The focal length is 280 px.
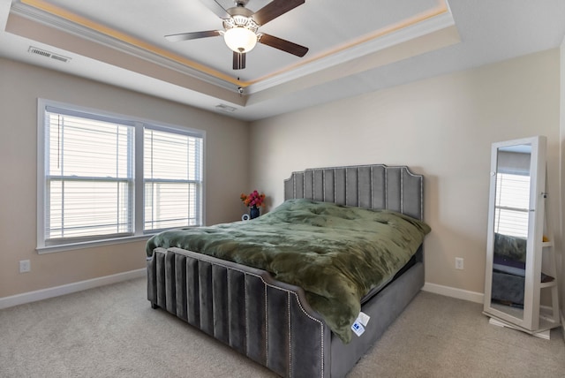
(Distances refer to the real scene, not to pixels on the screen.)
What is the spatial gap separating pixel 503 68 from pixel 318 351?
9.93 feet

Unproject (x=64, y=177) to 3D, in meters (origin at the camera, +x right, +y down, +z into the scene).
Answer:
(-2.37, -0.13, 3.01)

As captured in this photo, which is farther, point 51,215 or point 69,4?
point 51,215

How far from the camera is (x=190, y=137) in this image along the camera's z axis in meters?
4.17

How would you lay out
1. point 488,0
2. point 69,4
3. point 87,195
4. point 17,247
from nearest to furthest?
point 488,0 → point 69,4 → point 17,247 → point 87,195

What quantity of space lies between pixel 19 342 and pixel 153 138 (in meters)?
2.50

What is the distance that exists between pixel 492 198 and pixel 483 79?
47.9 inches

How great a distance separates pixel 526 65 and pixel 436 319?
2434 millimetres

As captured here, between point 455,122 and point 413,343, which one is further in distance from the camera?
point 455,122

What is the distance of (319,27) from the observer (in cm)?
257

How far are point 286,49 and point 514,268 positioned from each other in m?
2.63

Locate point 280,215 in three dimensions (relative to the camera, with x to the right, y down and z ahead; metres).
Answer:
(-0.03, 0.33, 3.40)

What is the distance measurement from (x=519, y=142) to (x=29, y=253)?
466 cm

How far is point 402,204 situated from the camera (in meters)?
3.15

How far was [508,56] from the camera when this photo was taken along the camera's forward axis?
101 inches

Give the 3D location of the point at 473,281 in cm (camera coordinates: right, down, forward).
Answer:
(194, 93, 280)

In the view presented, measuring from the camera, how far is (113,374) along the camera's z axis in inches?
66.7

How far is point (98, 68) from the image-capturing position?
2.81 m

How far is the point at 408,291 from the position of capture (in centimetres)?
258

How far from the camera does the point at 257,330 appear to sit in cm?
172

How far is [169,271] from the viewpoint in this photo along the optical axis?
2.35 m

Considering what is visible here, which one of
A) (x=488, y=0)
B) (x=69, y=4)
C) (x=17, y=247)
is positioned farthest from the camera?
(x=17, y=247)

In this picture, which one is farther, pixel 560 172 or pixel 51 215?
pixel 51 215
